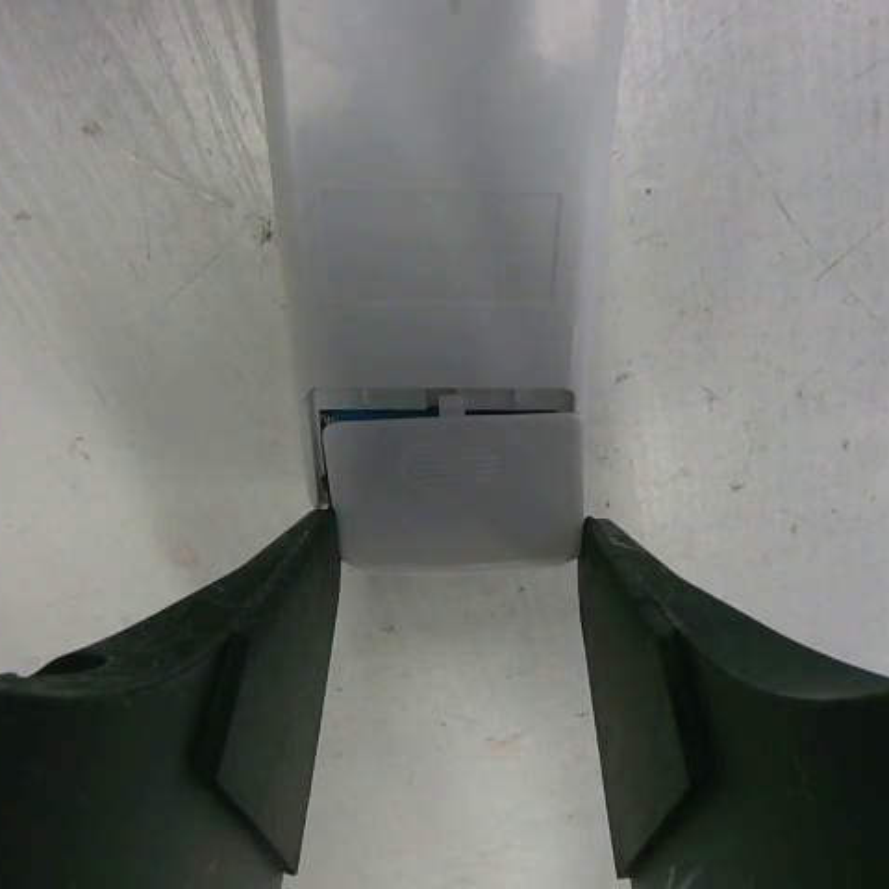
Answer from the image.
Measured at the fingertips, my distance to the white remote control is 6.0 centimetres.
